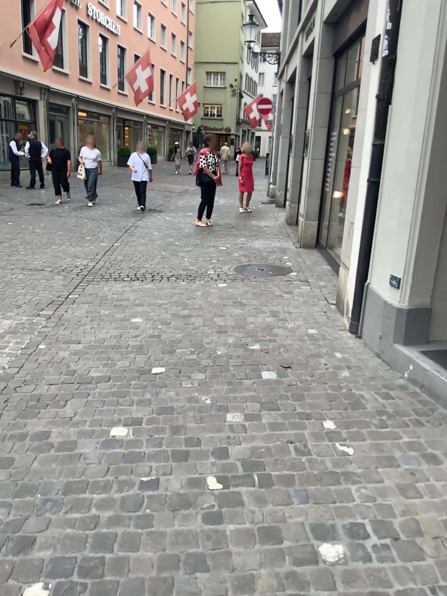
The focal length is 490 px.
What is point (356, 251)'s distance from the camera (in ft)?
12.7

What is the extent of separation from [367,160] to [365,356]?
1426 millimetres

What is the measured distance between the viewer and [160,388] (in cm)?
297

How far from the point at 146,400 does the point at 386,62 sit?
2753 millimetres

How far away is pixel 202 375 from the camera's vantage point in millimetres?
3178

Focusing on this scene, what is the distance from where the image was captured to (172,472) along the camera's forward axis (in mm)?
2176

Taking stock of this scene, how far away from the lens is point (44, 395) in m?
2.85

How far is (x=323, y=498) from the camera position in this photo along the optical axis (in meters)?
2.02

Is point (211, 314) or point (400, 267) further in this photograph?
point (211, 314)

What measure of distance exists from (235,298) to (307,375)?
1756 millimetres

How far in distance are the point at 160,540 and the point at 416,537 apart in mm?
941

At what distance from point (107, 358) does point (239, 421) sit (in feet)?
3.93

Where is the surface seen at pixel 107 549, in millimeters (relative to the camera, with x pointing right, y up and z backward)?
(-411, -917, -1759)

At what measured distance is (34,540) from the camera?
5.90ft

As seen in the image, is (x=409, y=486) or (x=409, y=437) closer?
(x=409, y=486)

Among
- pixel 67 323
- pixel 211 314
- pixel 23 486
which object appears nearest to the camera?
pixel 23 486

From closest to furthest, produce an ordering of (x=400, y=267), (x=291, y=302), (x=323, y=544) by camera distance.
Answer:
(x=323, y=544)
(x=400, y=267)
(x=291, y=302)

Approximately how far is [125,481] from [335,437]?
3.39 feet

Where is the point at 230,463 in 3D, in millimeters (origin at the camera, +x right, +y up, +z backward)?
(36, -779, -2242)

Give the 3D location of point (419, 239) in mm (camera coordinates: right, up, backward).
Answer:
(1195, 314, -3008)

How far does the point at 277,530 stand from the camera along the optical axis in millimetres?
1853

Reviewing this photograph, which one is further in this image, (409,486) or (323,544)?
(409,486)

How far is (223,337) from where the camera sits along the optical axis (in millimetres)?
3822
